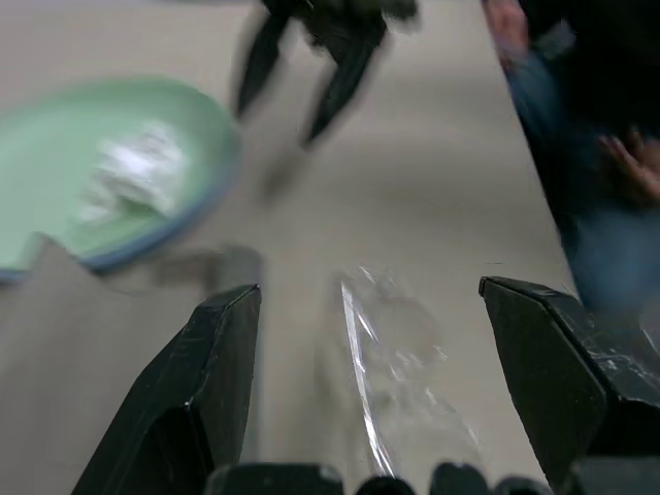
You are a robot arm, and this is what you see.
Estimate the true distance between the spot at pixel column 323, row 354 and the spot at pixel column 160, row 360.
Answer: About 0.144 m.
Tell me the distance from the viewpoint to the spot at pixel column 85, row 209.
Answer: About 0.266 m.
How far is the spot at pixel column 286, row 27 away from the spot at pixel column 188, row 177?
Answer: About 0.116 m.
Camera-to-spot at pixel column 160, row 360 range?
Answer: About 0.067 m.
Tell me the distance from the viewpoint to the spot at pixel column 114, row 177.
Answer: About 0.271 m.
